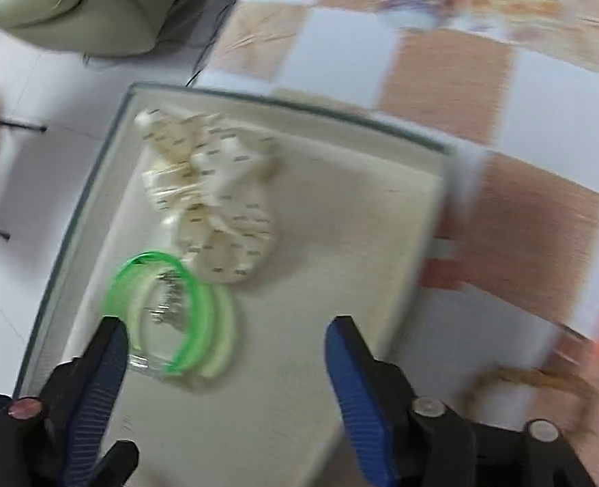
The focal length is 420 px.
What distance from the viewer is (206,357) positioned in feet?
0.73

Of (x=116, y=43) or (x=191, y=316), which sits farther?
(x=116, y=43)

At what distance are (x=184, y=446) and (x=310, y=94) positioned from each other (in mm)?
217

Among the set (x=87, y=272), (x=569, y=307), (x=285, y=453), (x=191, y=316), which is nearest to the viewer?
(x=569, y=307)

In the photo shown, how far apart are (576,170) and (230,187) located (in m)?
0.17

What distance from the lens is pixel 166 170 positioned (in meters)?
0.23

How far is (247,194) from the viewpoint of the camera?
0.690ft

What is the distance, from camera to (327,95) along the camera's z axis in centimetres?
23.0

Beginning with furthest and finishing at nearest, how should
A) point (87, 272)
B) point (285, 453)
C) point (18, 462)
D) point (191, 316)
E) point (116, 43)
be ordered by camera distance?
point (116, 43), point (87, 272), point (191, 316), point (285, 453), point (18, 462)

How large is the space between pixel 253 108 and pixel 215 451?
0.19m

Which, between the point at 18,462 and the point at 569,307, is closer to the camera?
the point at 18,462

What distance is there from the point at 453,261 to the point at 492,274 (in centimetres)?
2.0

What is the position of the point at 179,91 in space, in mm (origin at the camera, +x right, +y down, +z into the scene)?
(-71, -92, 235)

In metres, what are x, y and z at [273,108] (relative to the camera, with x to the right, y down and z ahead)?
(-0.012, -0.069, 0.208)

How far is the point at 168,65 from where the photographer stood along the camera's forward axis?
3.631 ft

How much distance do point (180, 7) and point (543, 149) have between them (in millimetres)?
1279

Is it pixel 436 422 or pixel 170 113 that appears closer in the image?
pixel 436 422

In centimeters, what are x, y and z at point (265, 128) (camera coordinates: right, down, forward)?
(-1.9, -6.6, 23.8)

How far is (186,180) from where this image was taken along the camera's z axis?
9.02 inches

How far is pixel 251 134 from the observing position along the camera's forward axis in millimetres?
207

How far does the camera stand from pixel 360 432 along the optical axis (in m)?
0.09

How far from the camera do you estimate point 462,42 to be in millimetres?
201

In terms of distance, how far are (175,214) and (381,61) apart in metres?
0.14
